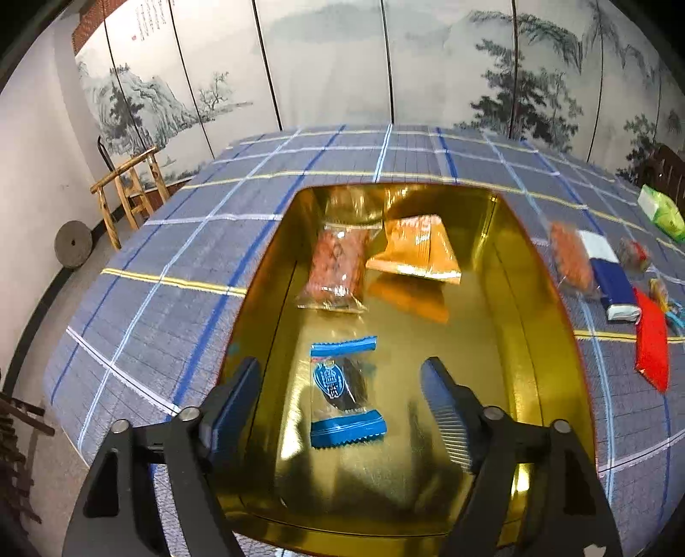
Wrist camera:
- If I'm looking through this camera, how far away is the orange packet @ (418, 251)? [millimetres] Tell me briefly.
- That's 176 millimeters.
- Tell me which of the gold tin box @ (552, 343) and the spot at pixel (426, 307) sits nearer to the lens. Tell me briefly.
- the gold tin box @ (552, 343)
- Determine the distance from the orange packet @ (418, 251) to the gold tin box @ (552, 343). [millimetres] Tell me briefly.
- It comes to 109 millimeters.
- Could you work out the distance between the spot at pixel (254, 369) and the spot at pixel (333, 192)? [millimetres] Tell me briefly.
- ~162 millimeters
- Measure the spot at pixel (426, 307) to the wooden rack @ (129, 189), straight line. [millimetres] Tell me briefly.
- 1336 millimeters
